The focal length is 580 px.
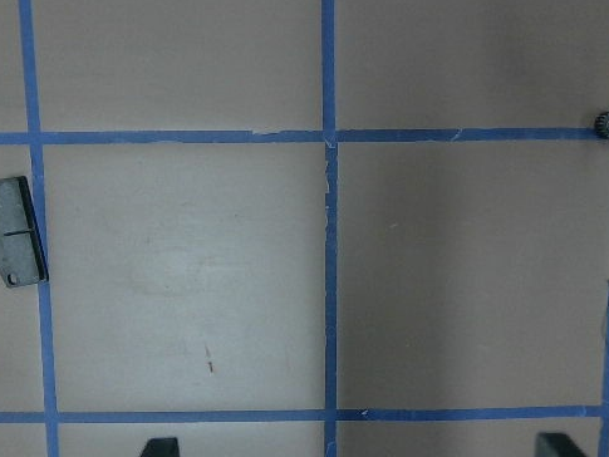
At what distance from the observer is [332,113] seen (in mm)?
472

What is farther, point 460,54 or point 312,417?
point 312,417

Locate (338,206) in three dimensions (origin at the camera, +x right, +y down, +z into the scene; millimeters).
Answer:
(28, -18, 481)

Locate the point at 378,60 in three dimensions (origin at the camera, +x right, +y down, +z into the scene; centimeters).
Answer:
(5.9, -13.4, 46.8)

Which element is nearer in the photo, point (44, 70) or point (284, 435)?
point (44, 70)

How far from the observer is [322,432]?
50.3cm

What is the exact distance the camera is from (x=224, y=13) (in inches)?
18.24

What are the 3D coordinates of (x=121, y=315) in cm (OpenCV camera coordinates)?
(-15.4, 7.4, 49.1)

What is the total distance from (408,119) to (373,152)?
0.038 metres

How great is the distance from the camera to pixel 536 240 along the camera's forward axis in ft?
1.591

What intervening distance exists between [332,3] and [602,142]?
0.247 metres

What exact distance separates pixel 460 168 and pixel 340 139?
0.331ft

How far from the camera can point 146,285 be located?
0.488 meters

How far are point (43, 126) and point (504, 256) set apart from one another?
0.393m

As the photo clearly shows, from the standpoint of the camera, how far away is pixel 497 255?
486 mm

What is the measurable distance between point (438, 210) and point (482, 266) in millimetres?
61

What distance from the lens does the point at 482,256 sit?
48.6 cm

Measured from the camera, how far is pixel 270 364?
19.53 inches

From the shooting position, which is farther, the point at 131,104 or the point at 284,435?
the point at 284,435

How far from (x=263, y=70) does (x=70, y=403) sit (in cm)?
32.5

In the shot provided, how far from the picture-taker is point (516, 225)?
0.483m
